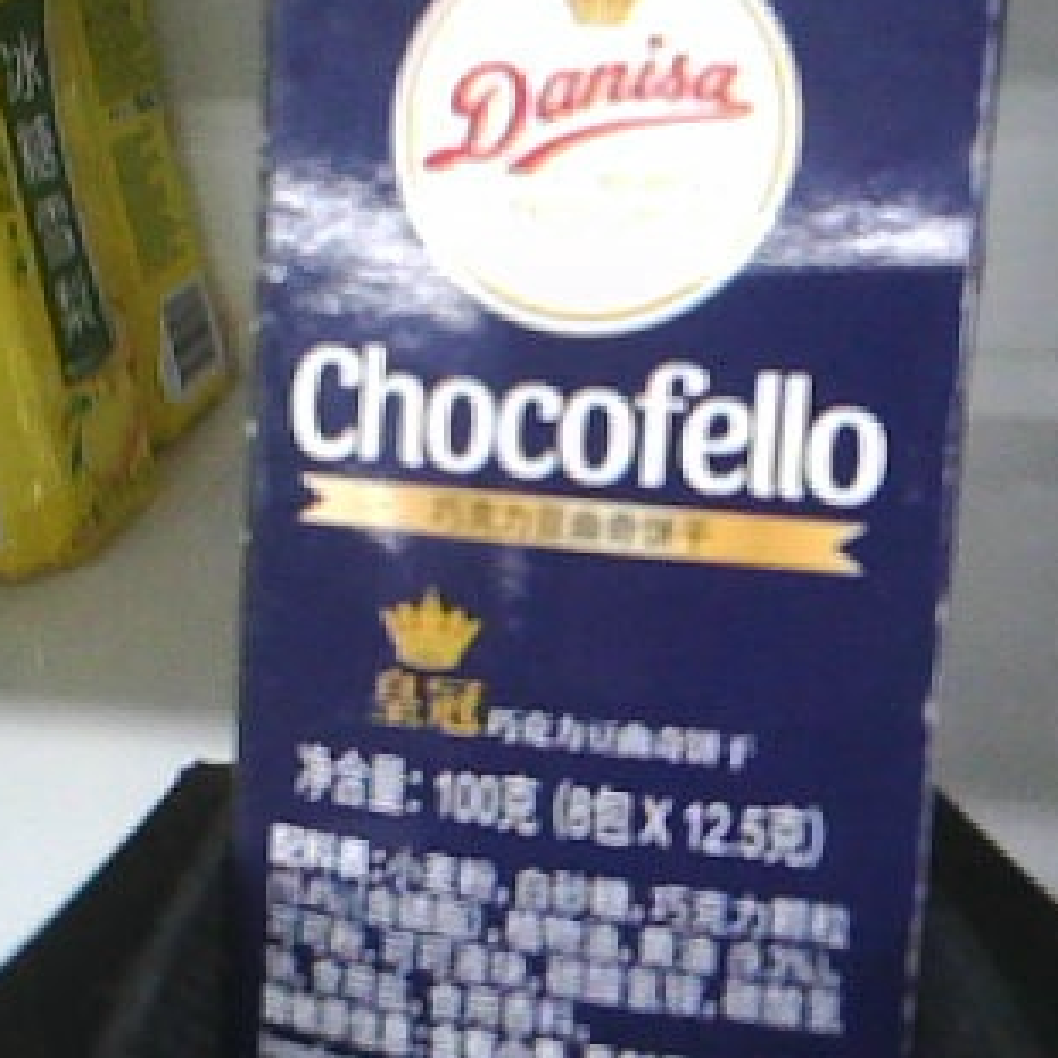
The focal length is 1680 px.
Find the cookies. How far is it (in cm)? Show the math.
Position in the image: (588, 581)
Opposite edges: (246, 527), (948, 545)
Apparent size = √((948 − 246)² + (545 − 527)²) = 702 px
Physical size ≈ 4.0 cm
Distance from the camera = focal length × physical size ÷ apparent size = 1680 × 4.0 ÷ 702 = 9.6 cm
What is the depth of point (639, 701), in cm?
9.2
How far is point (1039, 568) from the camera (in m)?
0.385
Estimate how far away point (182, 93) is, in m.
0.475
